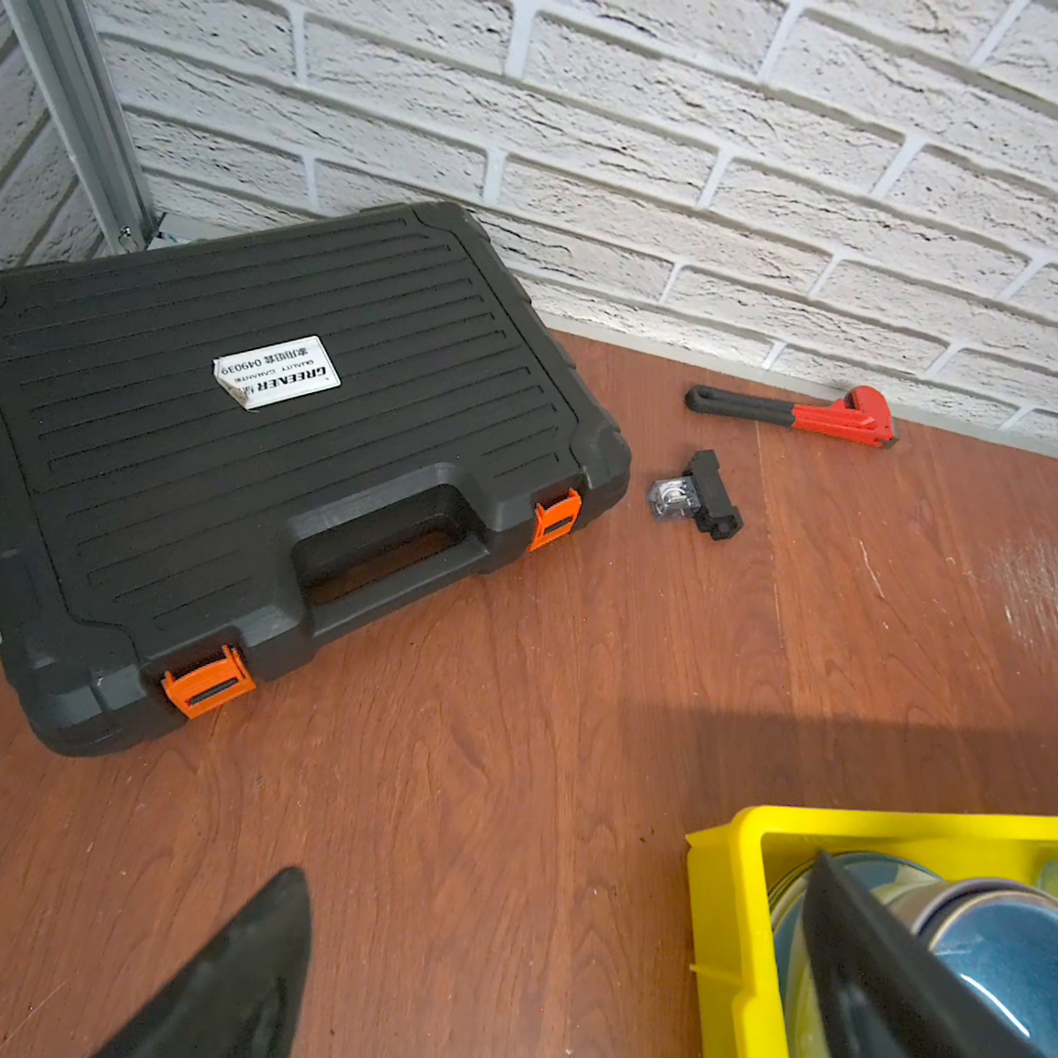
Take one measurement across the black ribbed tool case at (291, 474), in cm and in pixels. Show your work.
Physical span ≈ 27.0 cm
Edge pixels: (222, 240), (339, 635)
Apparent span = √((339 − 222)² + (635 − 240)²) = 412 px
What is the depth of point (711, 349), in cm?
62.8
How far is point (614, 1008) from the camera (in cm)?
34.4
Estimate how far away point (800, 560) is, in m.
0.521
